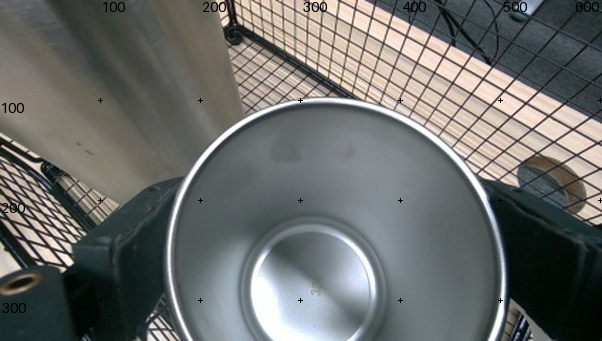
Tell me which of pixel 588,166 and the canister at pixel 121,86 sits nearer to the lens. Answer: The canister at pixel 121,86.
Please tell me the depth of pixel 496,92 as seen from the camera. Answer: 10.5 inches.
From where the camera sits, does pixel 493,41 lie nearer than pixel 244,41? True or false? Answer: False.
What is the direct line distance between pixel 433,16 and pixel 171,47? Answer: 57.0 inches.
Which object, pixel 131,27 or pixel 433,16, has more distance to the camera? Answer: Pixel 433,16.
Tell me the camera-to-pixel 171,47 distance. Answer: 3.4 inches.
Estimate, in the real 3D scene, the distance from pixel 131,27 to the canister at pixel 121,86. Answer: 0.6 inches.
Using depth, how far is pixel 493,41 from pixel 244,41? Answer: 50.1 inches.
